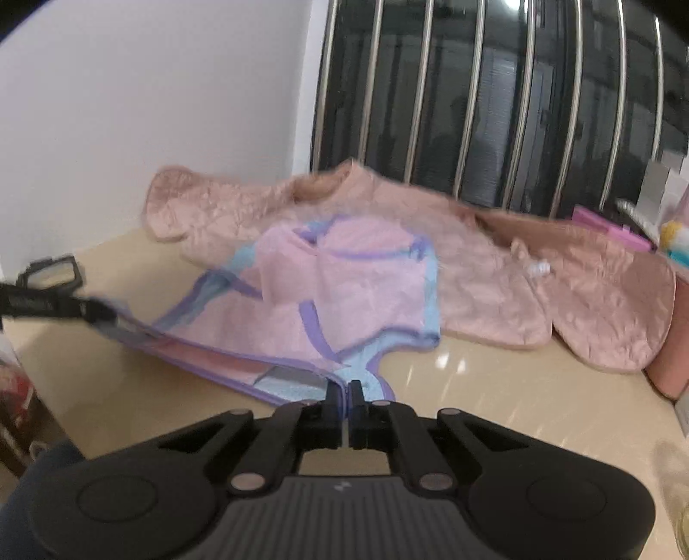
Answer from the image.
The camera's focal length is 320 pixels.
How far off is the spot at [282, 387] from the spot at [444, 292] (centimetres)? 25.6 cm.
From the camera, how far is the spot at [308, 85] (centimetres)? 82.9 cm.
I want to know how far the spot at [572, 347] is from the camera. [centimetres] 30.6 cm.
quick q: the spot at [186, 75] farther from cam than the spot at [444, 292]? Yep.
